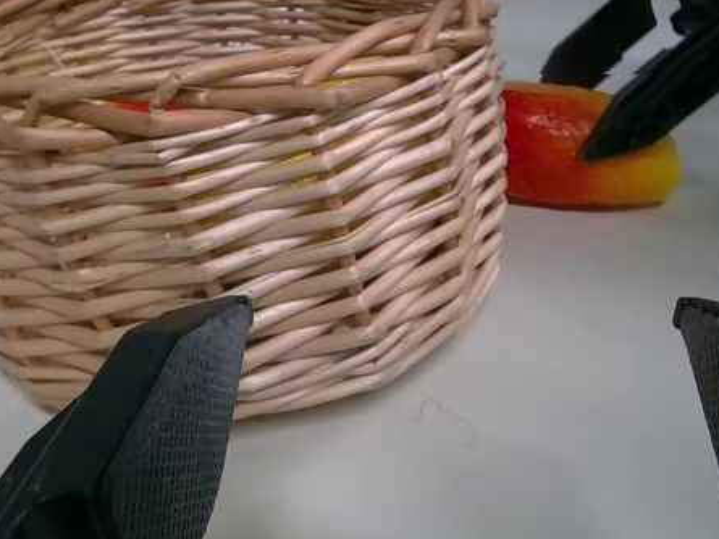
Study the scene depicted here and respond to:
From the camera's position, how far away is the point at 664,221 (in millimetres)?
269

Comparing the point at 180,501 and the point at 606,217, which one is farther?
the point at 606,217

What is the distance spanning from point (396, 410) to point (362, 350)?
2.7cm

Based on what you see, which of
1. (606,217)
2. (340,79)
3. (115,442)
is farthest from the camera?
(606,217)

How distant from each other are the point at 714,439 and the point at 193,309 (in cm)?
8.0

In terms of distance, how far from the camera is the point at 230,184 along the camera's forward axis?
15.3 cm

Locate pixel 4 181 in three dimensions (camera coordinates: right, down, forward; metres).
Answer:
(-0.083, -0.021, 0.154)

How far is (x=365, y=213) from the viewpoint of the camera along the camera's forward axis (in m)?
0.166

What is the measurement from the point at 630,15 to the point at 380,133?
0.224 m

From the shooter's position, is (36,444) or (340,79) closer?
(36,444)

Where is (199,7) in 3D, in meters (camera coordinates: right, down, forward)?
(-0.075, -0.124, 0.305)

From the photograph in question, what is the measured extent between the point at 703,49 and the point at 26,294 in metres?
0.259

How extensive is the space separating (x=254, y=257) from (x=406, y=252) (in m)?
0.043

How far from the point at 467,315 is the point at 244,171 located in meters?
0.092

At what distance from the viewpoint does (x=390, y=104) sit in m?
0.156

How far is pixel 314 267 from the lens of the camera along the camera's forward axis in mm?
167

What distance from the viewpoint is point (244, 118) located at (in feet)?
0.474

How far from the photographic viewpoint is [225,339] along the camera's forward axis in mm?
95

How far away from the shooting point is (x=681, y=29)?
0.882 feet

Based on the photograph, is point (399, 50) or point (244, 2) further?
point (244, 2)

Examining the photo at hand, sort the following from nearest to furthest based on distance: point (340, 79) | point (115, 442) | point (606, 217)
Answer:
1. point (115, 442)
2. point (340, 79)
3. point (606, 217)

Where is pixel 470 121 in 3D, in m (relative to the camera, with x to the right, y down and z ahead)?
(0.033, -0.043, 0.185)

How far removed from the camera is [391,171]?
0.164 meters
